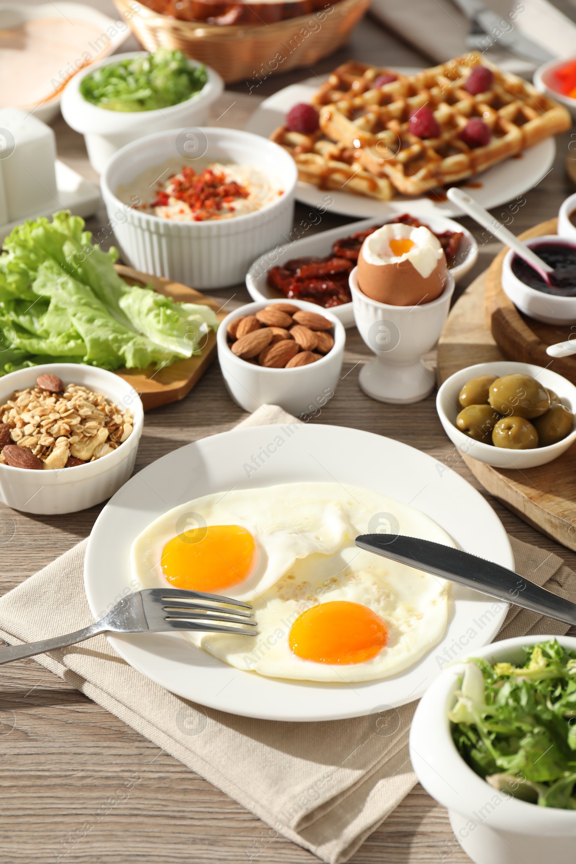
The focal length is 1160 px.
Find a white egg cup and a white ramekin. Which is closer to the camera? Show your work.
White egg cup: at (398, 343), depth ≈ 70.6 cm
White ramekin: at (206, 238), depth ≈ 78.3 cm
Depths: 70.6 < 78.3
Answer: white egg cup
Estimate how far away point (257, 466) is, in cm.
65.3
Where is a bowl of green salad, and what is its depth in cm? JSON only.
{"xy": [137, 99], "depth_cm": 89.2}
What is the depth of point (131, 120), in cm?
87.2
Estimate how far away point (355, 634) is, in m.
0.566
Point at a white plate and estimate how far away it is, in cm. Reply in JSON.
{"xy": [292, 466], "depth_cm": 65.4}
